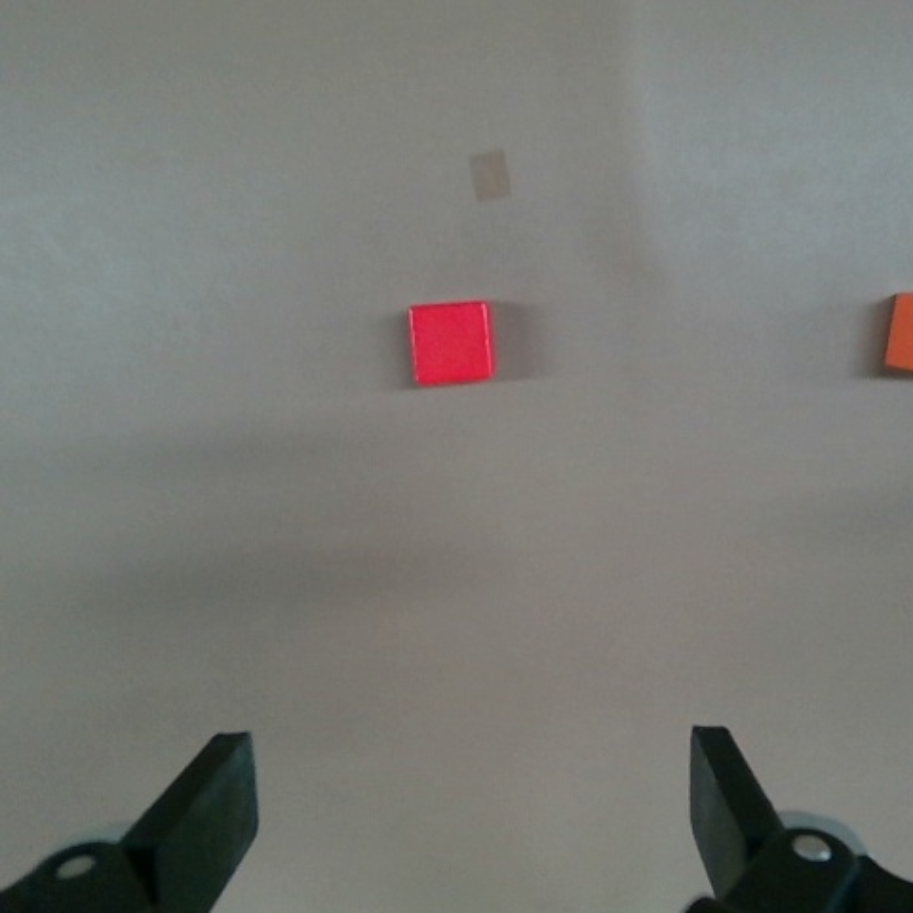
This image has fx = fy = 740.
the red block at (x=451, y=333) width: 49 mm
